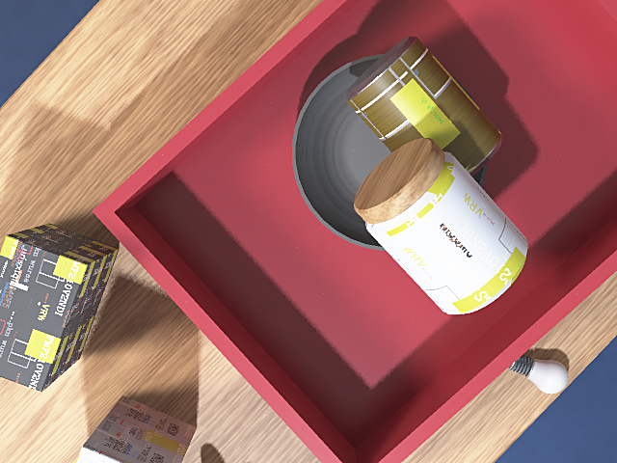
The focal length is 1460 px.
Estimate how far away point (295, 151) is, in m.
1.182
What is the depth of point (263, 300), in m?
1.229
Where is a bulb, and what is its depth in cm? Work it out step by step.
Location: (542, 373)
Edge pixels: (533, 381), (548, 360)
Apparent size = √((548 − 533)² + (381 − 360)²) = 26 px
Actual size ≈ 2.2 cm
Distance from the camera = focal length × actual size ÷ apparent size = 1460 × 2.2 ÷ 26 = 123.5 cm
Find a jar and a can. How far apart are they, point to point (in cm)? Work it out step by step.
Jar: at (442, 227), depth ≈ 105.3 cm
Can: at (422, 106), depth ≈ 110.9 cm
Offset across the image ≈ 9.2 cm
Depth offset = 110.9 − 105.3 = 5.6 cm
Distance = √(offset across the image² + depth offset²) = √(9.2² + 5.6²) = 10.8 cm
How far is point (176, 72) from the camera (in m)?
1.221
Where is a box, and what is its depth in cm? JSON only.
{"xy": [48, 301], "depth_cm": 106.2}
